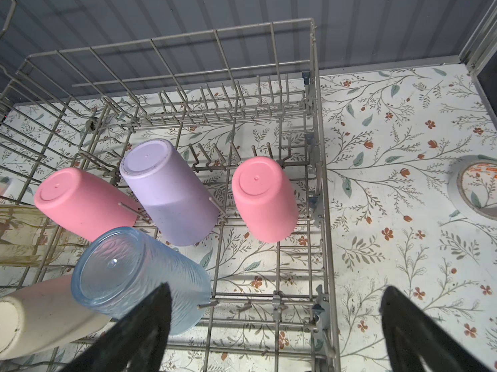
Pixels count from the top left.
Which side of the tape roll at [487, 189], left or right, should a spoon go if it must sit between the tape roll at [487, 189] and the pink cup at [262, 188] in the picture?
Left.
Would moving the pink cup at [262, 188] a bit to the left, as the camera sees it, bring it sideways closer to the tape roll at [487, 189]?
No.
